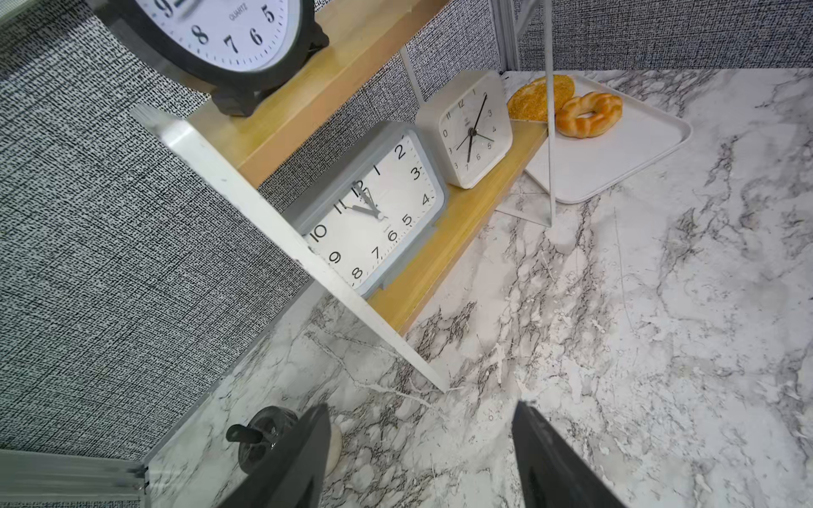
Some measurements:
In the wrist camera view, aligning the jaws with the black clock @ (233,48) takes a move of 4 in to the left and 5 in up.
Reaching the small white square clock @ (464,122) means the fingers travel 2 in to the right, 3 in up and 9 in forward.
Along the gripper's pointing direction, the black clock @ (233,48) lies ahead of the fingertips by 5 in.
